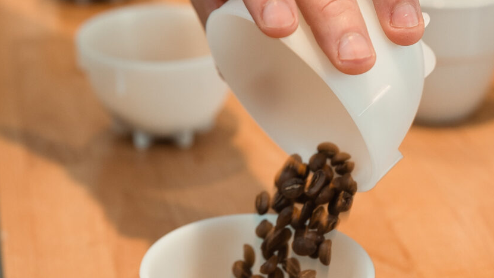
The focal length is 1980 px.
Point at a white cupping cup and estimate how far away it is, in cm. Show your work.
Position in the image: (320, 88)
Opposite edges: (208, 40), (412, 122)
Apparent size = √((412 - 208)² + (122 - 40)²) = 220 px
Physical size ≈ 10.1 cm
Distance = focal length × physical size / apparent size = 1980 × 10.1 / 220 = 90.9 cm
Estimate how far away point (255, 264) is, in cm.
91.2
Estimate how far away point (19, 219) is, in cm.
104.0
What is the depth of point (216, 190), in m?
1.058
